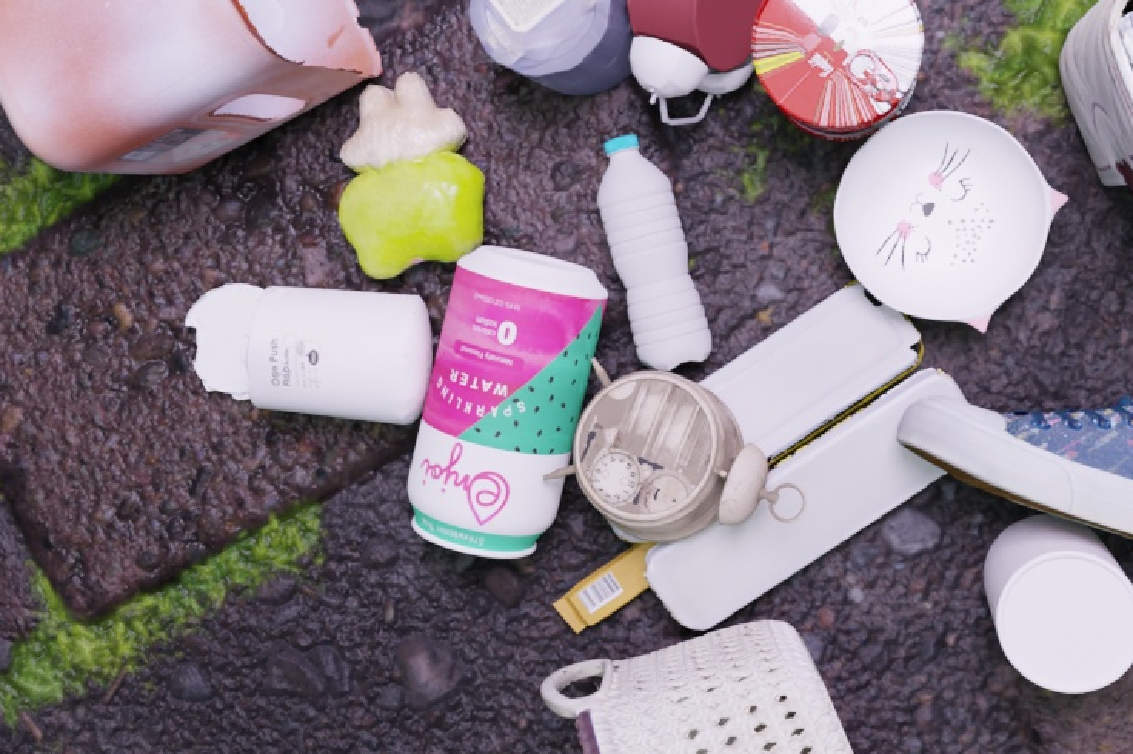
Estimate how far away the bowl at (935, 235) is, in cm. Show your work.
Opposite edges: (842, 172), (1040, 260)
Real span ≈ 12.1 cm
Span in the image = sqrt((1040 - 842)^2 + (260 - 172)^2) = 217 px
Focal length ≈ 1410 px
Depth = focal length * real span / span in the image = 1410 * 12.1 / 217 = 78.6 cm
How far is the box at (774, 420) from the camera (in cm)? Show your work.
Opposite edges: (652, 584), (957, 383)
Real span ≈ 20.8 cm
Span in the image = sqrt((957 - 652)^2 + (584 - 383)^2) = 365 px
Depth = focal length * real span / span in the image = 1410 * 20.8 / 365 = 80.4 cm
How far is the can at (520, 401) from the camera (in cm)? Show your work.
Opposite edges: (540, 254), (467, 554)
Real span ≈ 17.8 cm
Span in the image = sqrt((540 - 467)^2 + (554 - 254)^2) = 309 px
Depth = focal length * real span / span in the image = 1410 * 17.8 / 309 = 81.2 cm
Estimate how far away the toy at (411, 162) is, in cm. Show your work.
Opposite edges: (407, 72), (407, 270)
Real span ≈ 11.9 cm
Span in the image = 270 - 72 = 198 px
Depth = focal length * real span / span in the image = 1410 * 11.9 / 198 = 84.7 cm
